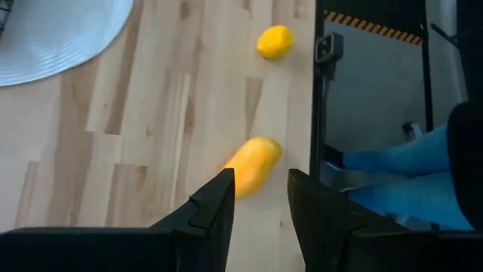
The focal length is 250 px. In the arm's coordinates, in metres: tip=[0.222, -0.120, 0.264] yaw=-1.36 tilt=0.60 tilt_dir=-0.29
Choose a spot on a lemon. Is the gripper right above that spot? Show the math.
Lemon: pixel (275, 41)
Where the gripper would land: (193, 181)
Error right in the image ≈ 0.122 m
Error up in the image ≈ 0.225 m
Image right, in the arm's axes = (cos(yaw), sin(yaw)) = (cos(-1.36), sin(-1.36)) = (0.209, -0.978)
Image up, in the arm's axes = (-sin(yaw), cos(yaw)) = (0.978, 0.209)
Move = error right · image right + error up · image up = 0.122 · (0.209, -0.978) + 0.225 · (0.978, 0.209) = (0.246, -0.072) m
Target = tip + move = (0.222, -0.120) + (0.246, -0.072) = (0.468, -0.192) m
Length of the move = √(0.246² + (-0.072)²) = 0.256 m
Lined up (within 0.02 m)? 0.256 ≥ 0.02, so no
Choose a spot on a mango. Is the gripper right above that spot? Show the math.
Mango: pixel (251, 164)
Where the gripper would land: (193, 181)
Error right in the image ≈ 0.074 m
Error up in the image ≈ 0.024 m
Image right, in the arm's axes = (cos(yaw), sin(yaw)) = (cos(-1.36), sin(-1.36)) = (0.209, -0.978)
Image up, in the arm's axes = (-sin(yaw), cos(yaw)) = (0.978, 0.209)
Move = error right · image right + error up · image up = 0.074 · (0.209, -0.978) + 0.024 · (0.978, 0.209) = (0.039, -0.067) m
Target = tip + move = (0.222, -0.120) + (0.039, -0.067) = (0.261, -0.187) m
Length of the move = √(0.039² + (-0.067)²) = 0.078 m
Lined up (within 0.02 m)? 0.078 ≥ 0.02, so no
